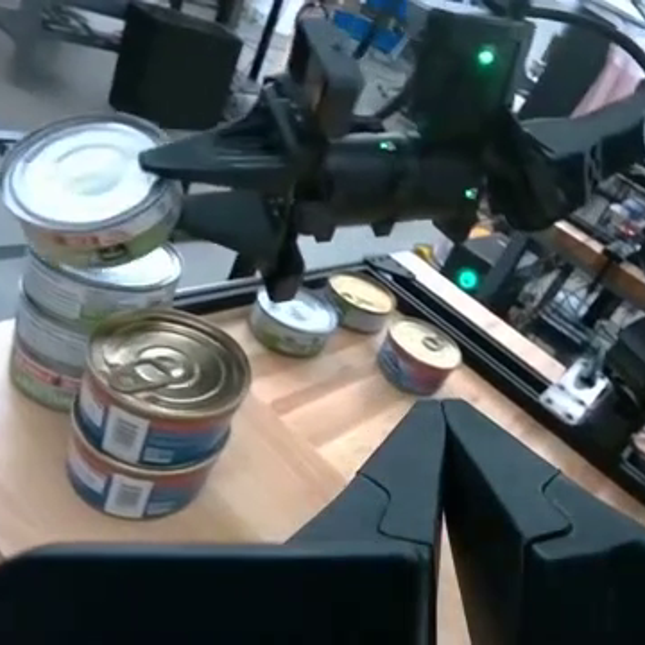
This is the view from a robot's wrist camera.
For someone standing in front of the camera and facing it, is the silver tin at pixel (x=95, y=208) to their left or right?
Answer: right
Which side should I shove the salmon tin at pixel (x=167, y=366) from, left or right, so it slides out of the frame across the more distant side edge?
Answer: left
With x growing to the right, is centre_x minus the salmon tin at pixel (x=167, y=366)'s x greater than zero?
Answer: yes
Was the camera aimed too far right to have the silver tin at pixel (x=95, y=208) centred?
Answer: yes
